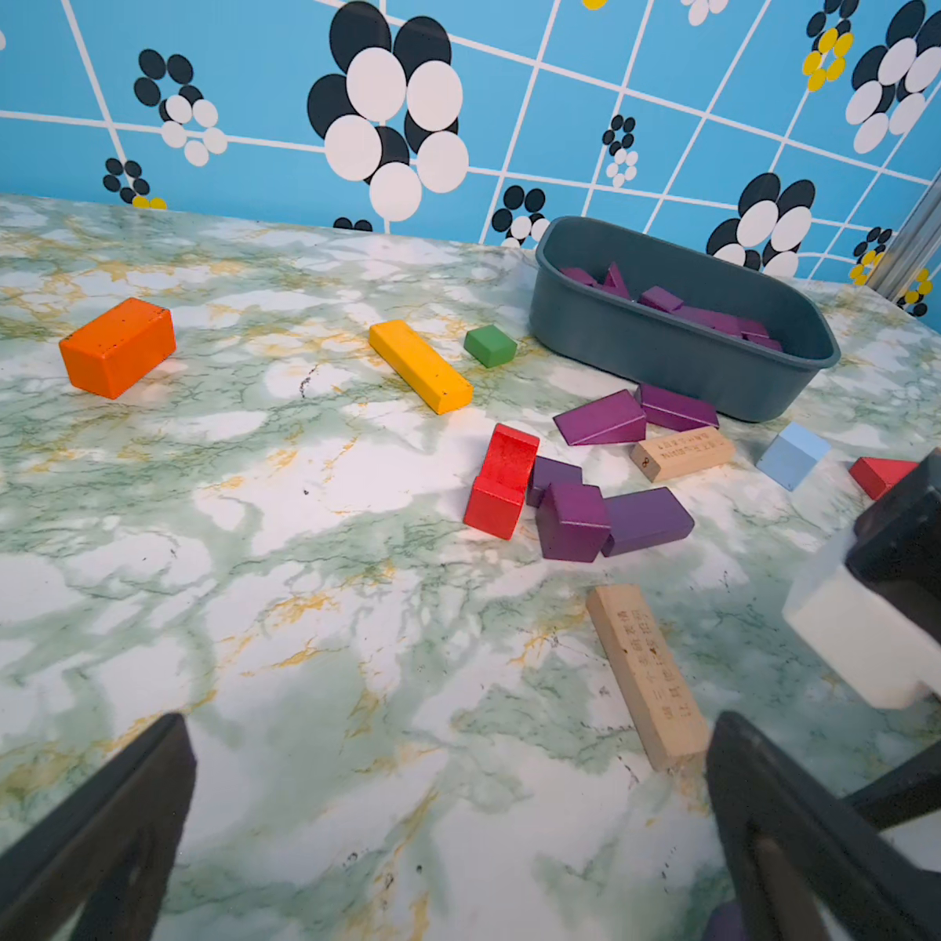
Operator: From the camera's spot, on which side of the red block near (877, 472) should I tell someone to look for the orange block near (113, 350), left or right?
Robot: Left
Operator: If someone said the light-blue cube near (798, 448) is to the right of the orange block near (113, 350) in this photo, would they be right?
Robot: Yes
Operator: If the gripper moved left, as seen from its wrist camera, would that carry it toward the light-blue cube near (798, 448)?
Robot: No
Operator: If this photo were printed on thin paper and viewed from the back against a light, which side would the red block near (877, 472) be on, left or right?
Robot: Left
